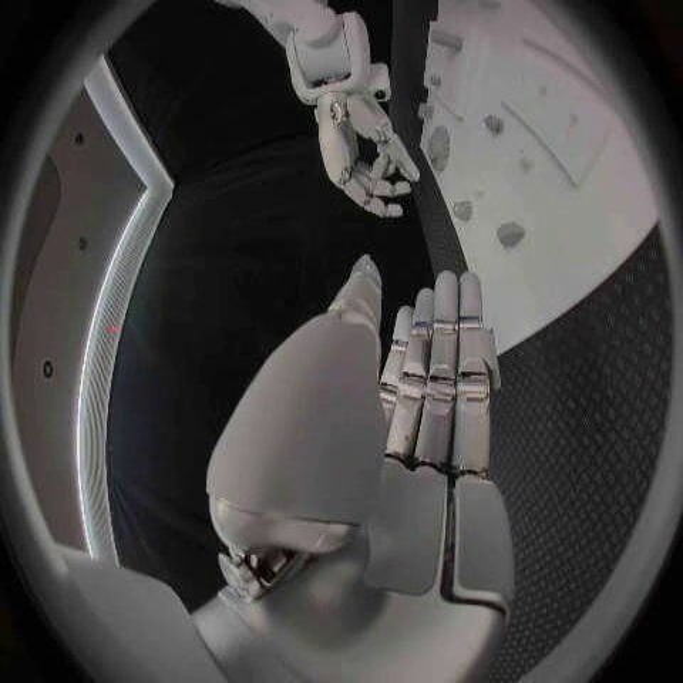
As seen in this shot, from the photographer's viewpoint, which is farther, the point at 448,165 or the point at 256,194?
the point at 256,194

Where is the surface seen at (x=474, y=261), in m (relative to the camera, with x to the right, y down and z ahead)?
(0.165, -0.083, 0.209)

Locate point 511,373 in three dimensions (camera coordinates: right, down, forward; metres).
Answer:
(0.168, 0.025, 0.154)

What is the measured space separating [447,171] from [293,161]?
118.9 centimetres

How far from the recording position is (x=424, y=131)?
29.8 centimetres

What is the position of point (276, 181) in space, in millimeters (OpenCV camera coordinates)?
(-411, -780, 989)

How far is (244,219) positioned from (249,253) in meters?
0.244

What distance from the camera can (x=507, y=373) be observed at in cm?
15.9

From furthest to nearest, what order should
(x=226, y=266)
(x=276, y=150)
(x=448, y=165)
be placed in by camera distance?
(x=276, y=150)
(x=226, y=266)
(x=448, y=165)

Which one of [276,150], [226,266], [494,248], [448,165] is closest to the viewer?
[494,248]

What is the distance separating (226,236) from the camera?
2.896 ft

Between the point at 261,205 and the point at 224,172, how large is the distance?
0.669m

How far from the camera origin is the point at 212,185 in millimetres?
1086

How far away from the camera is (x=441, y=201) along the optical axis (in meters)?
0.292

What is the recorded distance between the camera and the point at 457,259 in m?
0.263

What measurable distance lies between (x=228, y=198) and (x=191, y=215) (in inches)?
12.64

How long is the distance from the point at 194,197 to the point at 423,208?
1.635 m

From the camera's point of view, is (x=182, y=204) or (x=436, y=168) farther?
(x=182, y=204)

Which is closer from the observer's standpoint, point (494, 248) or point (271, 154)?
point (494, 248)

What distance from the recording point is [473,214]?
19.5 cm

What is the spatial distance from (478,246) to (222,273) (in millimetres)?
975

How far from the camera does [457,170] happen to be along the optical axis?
0.696 feet

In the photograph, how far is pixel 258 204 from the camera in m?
0.936
